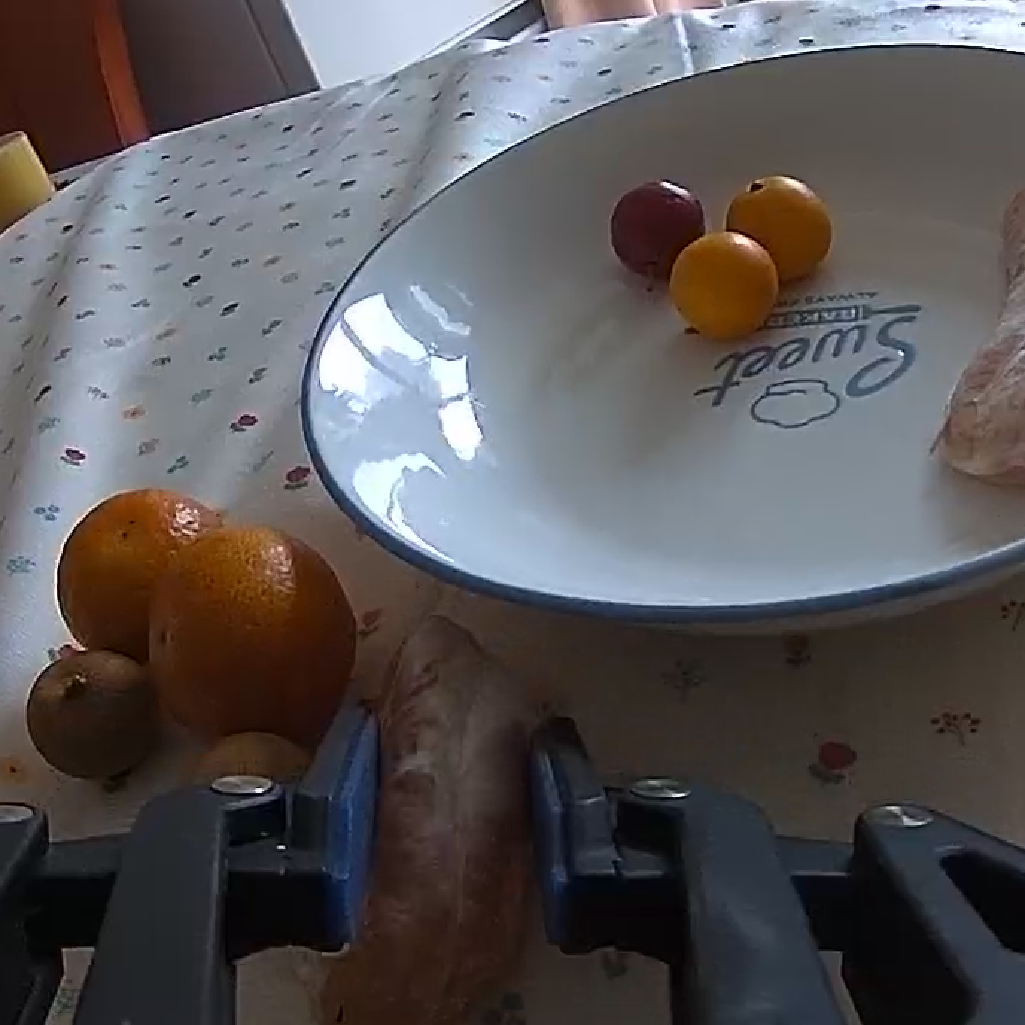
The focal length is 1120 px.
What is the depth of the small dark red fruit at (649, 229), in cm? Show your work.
Physical span ≈ 2.5 cm
Opposite edges: (623, 263), (683, 188)
Span in the image = √((683 - 623)² + (263 - 188)²) = 96 px
Depth = focal length · physical span / span in the image = 1120 · 2.5 / 96 = 29.2 cm
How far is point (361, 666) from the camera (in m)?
0.219
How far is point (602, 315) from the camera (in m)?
0.277
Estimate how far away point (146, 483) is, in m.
0.309
